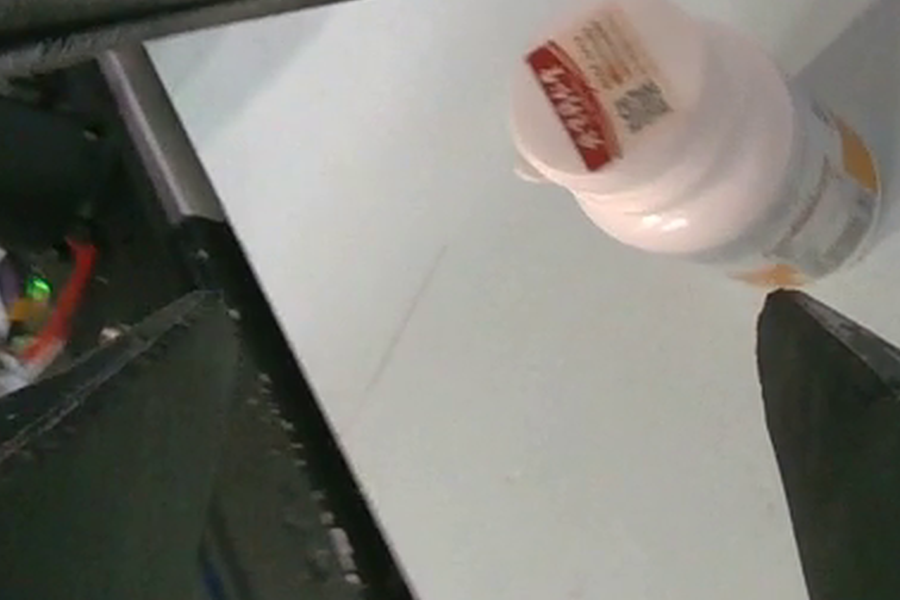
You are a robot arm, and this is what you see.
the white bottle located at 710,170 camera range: 18.7 cm
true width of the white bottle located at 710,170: 4.5 cm
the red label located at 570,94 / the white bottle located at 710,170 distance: 2.9 cm
